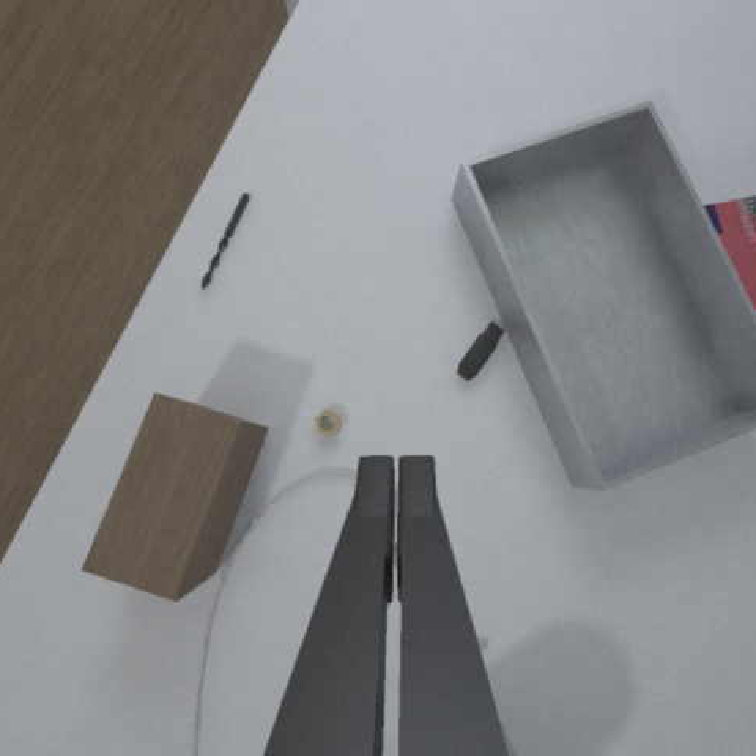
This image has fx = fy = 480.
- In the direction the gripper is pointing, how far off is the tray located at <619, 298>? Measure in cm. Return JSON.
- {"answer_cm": 23.2}
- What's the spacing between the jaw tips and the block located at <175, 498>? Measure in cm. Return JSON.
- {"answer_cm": 18.1}
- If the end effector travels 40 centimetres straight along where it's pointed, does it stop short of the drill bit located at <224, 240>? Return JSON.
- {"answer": false}
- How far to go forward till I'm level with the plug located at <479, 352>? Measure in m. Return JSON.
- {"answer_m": 0.195}
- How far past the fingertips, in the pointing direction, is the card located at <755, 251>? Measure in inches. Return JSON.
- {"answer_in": 10.4}
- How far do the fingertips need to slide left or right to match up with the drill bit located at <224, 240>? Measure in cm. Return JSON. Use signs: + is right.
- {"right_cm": -12.7}
